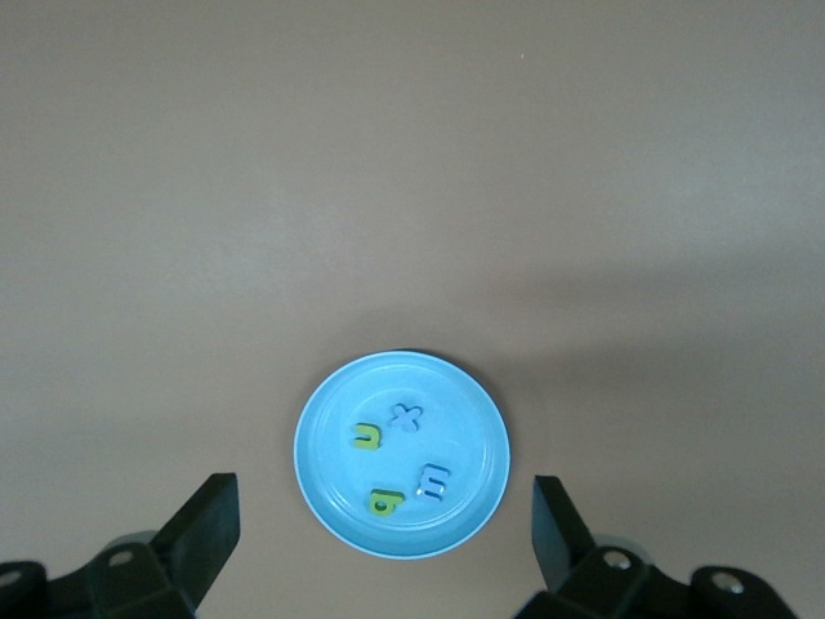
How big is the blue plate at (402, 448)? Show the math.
True span ≈ 19.8 cm
Edge pixels: (294, 455), (508, 455)
Span in pixels = 508 − 294 = 214 px
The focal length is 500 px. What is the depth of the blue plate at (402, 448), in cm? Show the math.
Depth = focal length × true span / span in pixels = 500 × 19.8 / 214 = 46.3 cm
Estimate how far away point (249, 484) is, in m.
0.497
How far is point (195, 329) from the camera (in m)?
0.484
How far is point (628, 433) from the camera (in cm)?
47.1
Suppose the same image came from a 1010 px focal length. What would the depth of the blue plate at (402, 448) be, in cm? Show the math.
Depth = focal length × true span / span in pixels = 1010 × 19.8 / 214 = 93.4 cm
